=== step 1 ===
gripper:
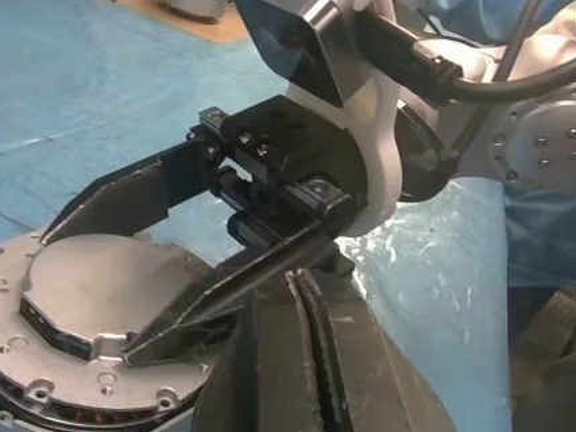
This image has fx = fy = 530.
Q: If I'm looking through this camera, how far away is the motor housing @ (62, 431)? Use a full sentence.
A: The motor housing @ (62, 431) lies at roughly 13 cm from the camera.
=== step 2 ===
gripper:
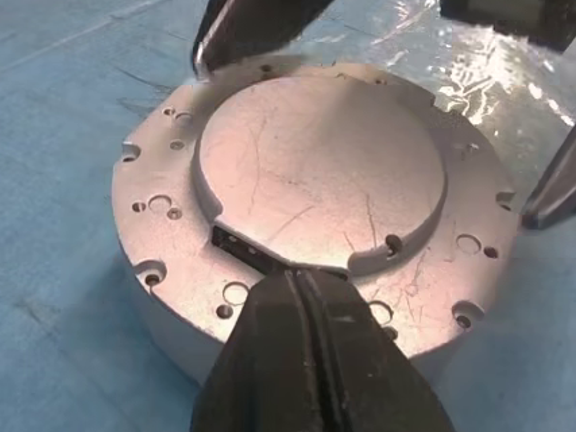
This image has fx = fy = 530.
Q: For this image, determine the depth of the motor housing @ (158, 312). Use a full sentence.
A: From where the picture was taken, the motor housing @ (158, 312) is about 10 cm away.
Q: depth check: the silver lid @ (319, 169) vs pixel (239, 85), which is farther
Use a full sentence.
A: Ranking the silver lid @ (319, 169) and pixel (239, 85) by depth, the farther comes out as pixel (239, 85).
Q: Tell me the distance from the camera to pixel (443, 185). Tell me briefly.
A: The distance between the lens and pixel (443, 185) is 12 cm.
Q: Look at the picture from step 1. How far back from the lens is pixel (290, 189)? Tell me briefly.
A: The range from the camera to pixel (290, 189) is 18 cm.
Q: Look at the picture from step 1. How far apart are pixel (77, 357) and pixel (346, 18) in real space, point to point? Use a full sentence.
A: Taking depth into account, pixel (77, 357) and pixel (346, 18) are 12 cm apart.
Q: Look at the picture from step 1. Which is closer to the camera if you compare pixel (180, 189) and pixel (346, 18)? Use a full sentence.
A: Of the two, pixel (180, 189) and pixel (346, 18), the one nearest the camera is pixel (346, 18).
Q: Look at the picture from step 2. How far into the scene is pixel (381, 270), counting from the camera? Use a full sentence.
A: Seen from the camera, pixel (381, 270) lies at a depth of 11 cm.
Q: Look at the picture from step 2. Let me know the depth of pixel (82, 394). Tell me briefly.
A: The photo places pixel (82, 394) at a depth of 12 cm.
